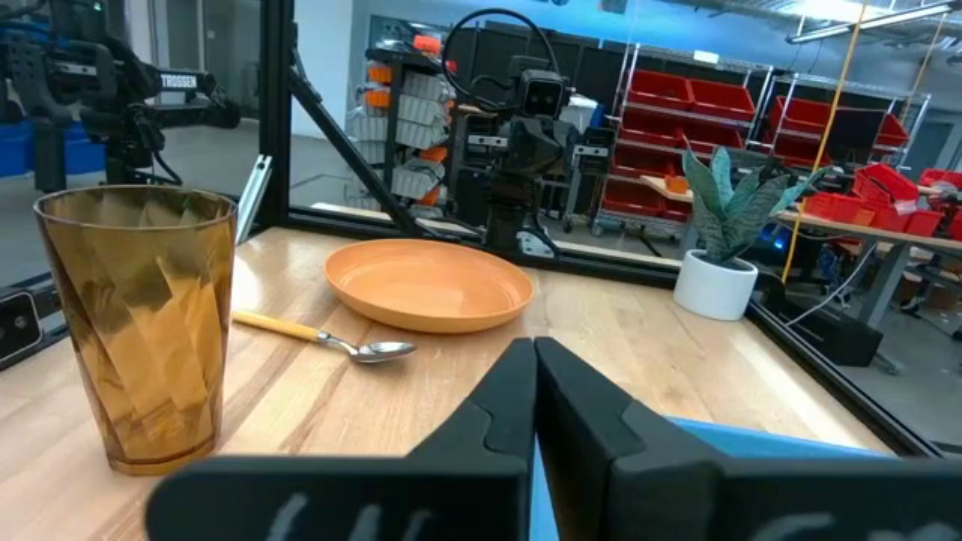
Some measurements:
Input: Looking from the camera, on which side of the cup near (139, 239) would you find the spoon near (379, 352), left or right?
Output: right
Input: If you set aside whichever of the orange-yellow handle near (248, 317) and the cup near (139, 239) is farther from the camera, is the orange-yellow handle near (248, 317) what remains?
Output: no
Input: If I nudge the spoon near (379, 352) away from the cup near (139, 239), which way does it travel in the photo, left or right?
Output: right
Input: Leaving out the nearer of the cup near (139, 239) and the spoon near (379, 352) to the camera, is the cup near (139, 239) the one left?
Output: no
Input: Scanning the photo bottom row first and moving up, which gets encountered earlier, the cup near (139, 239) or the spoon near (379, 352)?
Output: the spoon
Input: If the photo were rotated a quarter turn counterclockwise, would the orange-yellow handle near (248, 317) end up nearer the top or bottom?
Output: bottom
